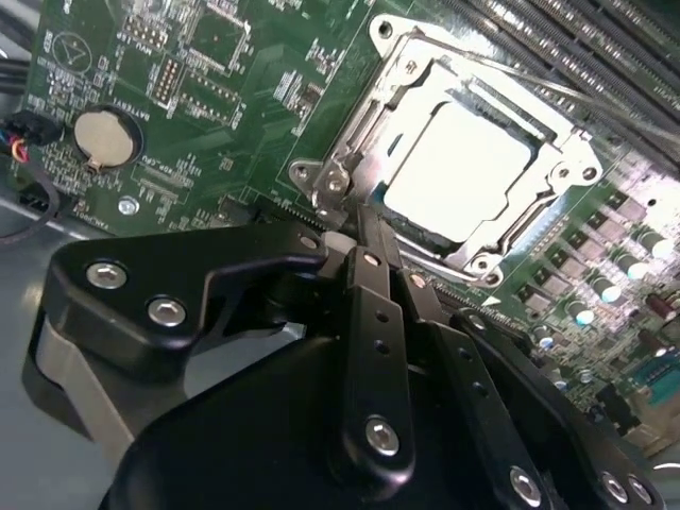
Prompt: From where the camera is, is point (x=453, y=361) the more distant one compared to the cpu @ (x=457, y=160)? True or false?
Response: False.

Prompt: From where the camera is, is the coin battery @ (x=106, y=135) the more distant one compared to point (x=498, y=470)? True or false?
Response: True.

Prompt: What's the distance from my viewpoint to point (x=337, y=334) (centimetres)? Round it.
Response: 9cm.

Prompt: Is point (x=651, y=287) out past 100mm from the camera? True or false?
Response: True.

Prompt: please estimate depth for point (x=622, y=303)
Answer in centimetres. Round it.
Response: 19cm.

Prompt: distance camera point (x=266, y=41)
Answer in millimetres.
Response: 139mm.

